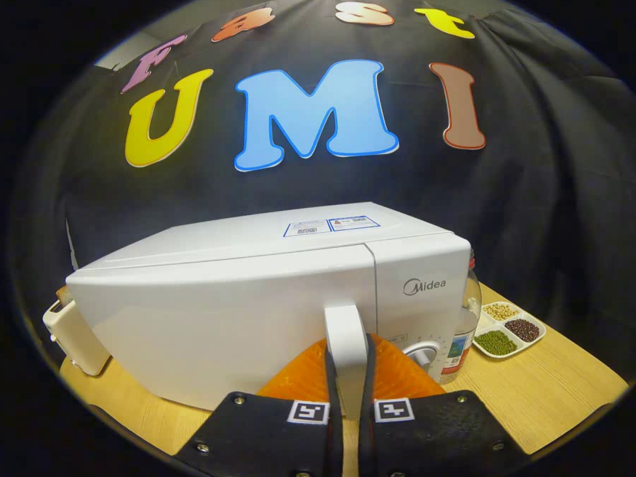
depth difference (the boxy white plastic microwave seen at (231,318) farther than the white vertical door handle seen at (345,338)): 1 inch
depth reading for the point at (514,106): 14 inches
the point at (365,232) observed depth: 7 inches
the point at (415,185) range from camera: 18 inches
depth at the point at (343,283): 5 inches
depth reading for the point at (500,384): 7 inches
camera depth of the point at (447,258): 5 inches
